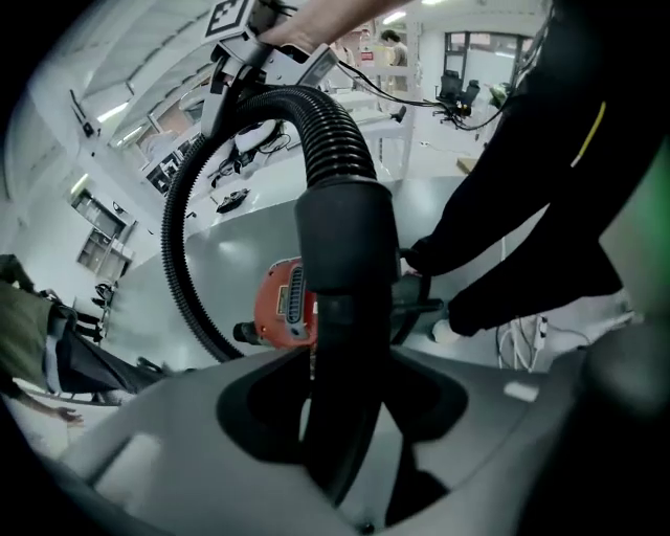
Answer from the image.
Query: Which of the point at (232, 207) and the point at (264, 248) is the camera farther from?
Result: the point at (232, 207)
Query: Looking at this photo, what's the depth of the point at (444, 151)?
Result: 1745 mm
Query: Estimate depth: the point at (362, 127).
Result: 807 mm
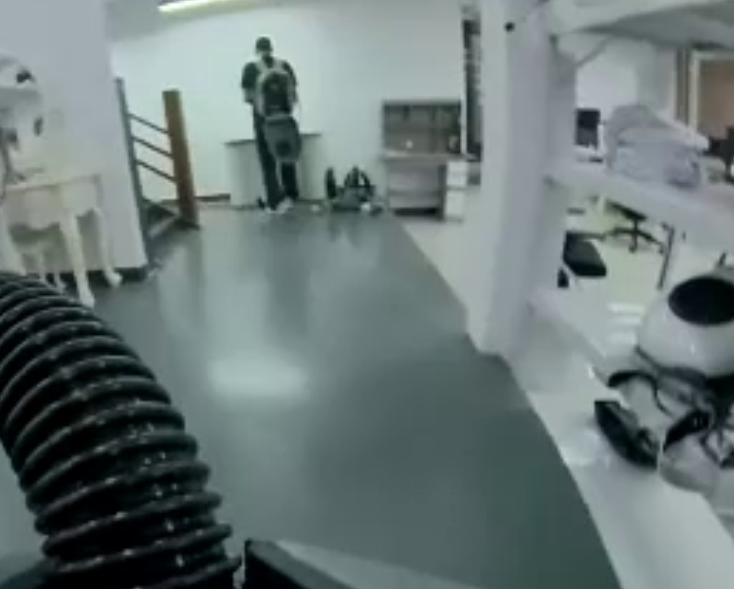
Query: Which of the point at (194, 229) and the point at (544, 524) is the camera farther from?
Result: the point at (194, 229)
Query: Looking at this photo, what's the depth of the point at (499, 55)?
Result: 1416 mm
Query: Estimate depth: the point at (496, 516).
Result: 1063 mm
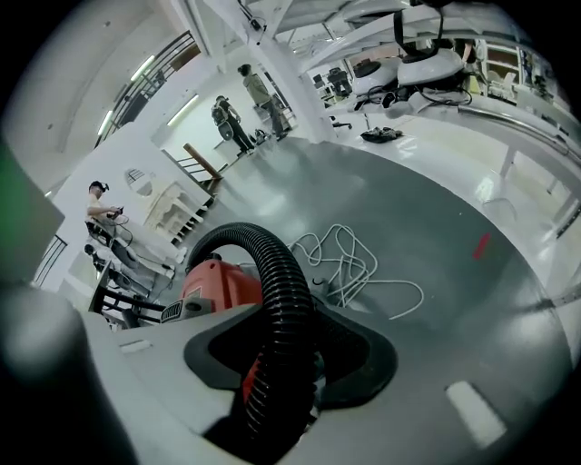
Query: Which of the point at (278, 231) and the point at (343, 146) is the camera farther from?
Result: the point at (343, 146)
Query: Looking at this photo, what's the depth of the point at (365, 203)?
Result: 625 mm
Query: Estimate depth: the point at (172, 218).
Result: 1895 mm
